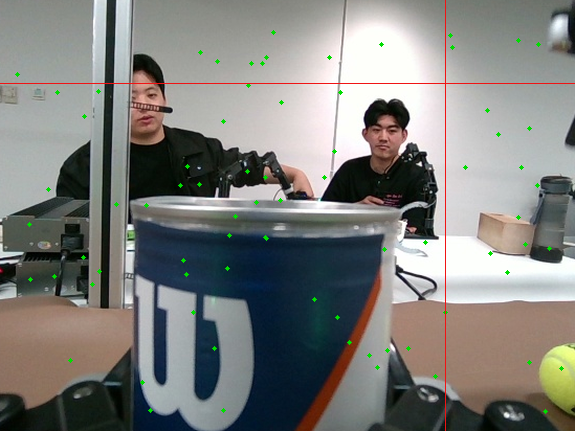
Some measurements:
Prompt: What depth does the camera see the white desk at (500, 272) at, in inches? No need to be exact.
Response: 37 inches

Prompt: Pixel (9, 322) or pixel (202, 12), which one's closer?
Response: Pixel (9, 322)

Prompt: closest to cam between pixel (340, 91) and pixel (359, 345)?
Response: Pixel (359, 345)

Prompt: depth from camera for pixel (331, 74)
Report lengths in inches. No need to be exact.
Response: 135 inches

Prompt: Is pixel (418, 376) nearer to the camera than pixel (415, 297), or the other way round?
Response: Pixel (418, 376)

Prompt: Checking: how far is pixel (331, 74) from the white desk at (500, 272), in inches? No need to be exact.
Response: 111 inches

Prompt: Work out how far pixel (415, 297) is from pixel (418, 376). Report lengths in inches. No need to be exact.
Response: 11 inches

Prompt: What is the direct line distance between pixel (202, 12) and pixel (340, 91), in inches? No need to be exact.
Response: 51 inches

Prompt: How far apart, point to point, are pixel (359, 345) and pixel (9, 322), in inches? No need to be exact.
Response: 20 inches

